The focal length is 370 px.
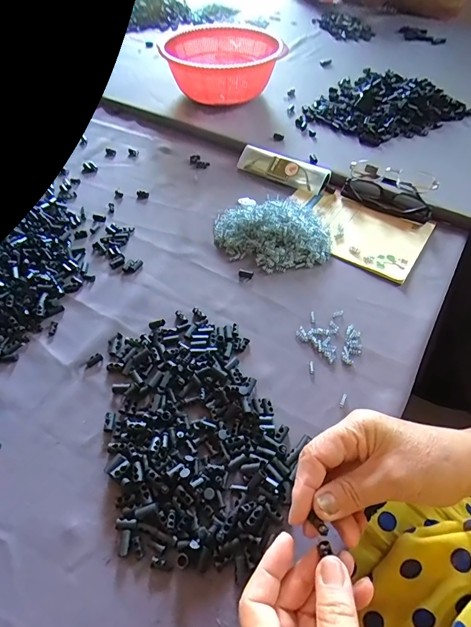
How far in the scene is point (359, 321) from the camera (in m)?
0.443

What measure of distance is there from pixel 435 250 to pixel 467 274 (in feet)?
0.401

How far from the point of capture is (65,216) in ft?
1.848

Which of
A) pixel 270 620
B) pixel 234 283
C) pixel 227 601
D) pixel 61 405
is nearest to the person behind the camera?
pixel 270 620

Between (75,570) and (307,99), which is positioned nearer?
(75,570)

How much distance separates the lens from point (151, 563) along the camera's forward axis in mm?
298

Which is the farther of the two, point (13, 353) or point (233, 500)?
point (13, 353)

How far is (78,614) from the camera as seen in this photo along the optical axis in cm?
28.3

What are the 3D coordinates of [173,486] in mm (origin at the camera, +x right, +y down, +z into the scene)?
(-54, 149, 322)

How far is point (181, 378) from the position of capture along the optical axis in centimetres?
38.5

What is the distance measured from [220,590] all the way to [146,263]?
1.230 ft

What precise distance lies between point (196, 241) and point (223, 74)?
401 mm

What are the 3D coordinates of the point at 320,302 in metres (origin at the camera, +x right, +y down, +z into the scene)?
(0.105, -0.014, 0.462)

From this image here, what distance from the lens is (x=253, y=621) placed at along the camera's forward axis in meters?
0.224

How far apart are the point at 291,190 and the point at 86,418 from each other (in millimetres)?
456

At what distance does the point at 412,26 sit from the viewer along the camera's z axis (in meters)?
1.096

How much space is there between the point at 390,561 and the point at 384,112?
71.4cm

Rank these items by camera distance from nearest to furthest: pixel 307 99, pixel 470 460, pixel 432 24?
1. pixel 470 460
2. pixel 307 99
3. pixel 432 24

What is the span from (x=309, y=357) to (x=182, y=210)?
312 millimetres

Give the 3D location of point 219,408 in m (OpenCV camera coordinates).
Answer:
(-0.016, 0.094, 0.371)

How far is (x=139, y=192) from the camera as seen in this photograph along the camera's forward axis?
0.608m

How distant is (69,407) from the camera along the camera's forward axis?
384mm

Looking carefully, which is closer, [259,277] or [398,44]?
[259,277]
